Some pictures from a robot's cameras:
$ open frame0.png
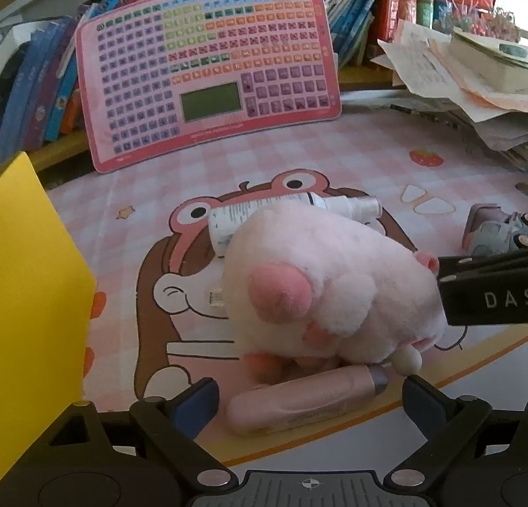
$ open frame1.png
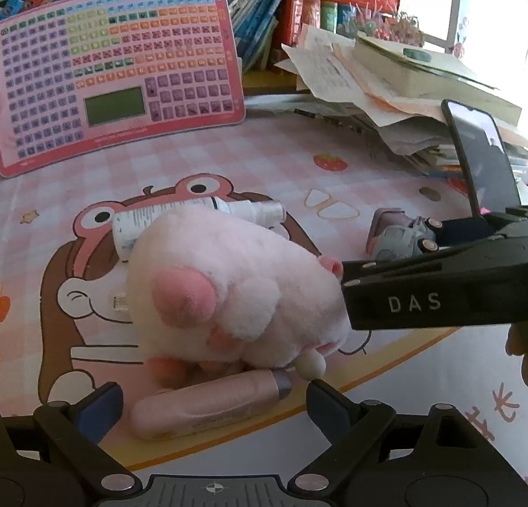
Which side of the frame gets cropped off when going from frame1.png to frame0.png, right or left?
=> right
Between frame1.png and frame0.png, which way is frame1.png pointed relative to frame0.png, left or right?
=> right
